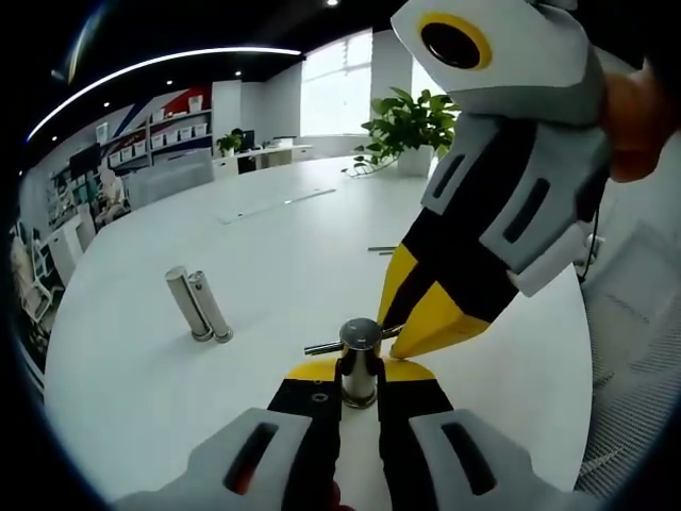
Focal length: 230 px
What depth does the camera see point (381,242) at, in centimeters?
Its depth is about 31.4 cm.
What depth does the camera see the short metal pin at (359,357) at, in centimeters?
Its depth is about 9.5 cm.
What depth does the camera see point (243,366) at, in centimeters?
Its depth is about 13.9 cm.
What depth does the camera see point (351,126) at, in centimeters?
Its depth is about 298.1 cm.
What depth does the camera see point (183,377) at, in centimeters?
Its depth is about 11.7 cm.
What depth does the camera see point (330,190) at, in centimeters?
Its depth is about 55.3 cm.
